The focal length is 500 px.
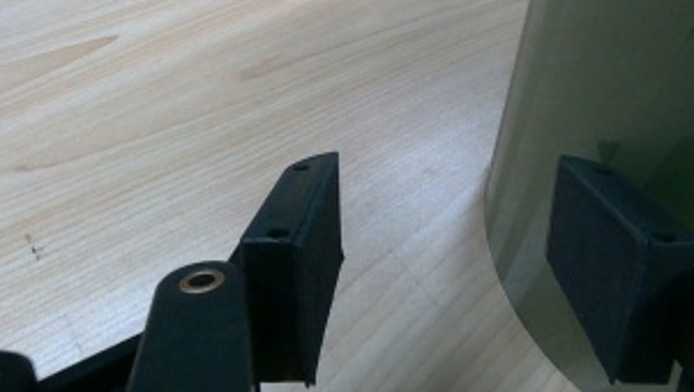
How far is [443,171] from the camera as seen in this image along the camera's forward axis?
0.652 ft

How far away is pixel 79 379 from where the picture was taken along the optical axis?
6.9cm

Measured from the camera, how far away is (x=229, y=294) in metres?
0.07

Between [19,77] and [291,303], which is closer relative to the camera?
[291,303]

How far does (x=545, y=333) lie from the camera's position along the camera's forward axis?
156mm

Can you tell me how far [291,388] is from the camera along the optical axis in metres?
0.16

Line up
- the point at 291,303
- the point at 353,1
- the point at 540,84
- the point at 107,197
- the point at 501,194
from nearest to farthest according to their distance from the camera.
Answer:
the point at 291,303 < the point at 540,84 < the point at 501,194 < the point at 107,197 < the point at 353,1

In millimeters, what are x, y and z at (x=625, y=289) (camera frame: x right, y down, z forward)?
(43, 14, 73)

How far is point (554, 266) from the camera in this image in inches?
4.02

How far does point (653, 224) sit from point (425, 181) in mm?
126

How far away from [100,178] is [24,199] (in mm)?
26

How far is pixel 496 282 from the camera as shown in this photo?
0.571ft

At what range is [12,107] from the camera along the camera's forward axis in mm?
217

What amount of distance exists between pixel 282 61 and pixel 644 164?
175 millimetres

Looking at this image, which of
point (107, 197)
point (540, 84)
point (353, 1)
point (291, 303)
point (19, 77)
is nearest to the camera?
point (291, 303)

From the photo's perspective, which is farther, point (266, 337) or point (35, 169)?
point (35, 169)

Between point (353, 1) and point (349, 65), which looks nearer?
point (349, 65)

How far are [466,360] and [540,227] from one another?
0.06 metres

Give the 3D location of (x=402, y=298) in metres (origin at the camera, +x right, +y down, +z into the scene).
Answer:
(0.019, 0.035, 0.172)

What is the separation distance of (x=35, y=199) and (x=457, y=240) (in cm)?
15.4

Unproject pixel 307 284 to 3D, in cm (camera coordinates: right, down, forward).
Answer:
(-0.6, 1.4, 8.1)

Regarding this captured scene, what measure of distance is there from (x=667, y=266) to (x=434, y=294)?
4.23 inches

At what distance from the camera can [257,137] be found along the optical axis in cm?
20.8
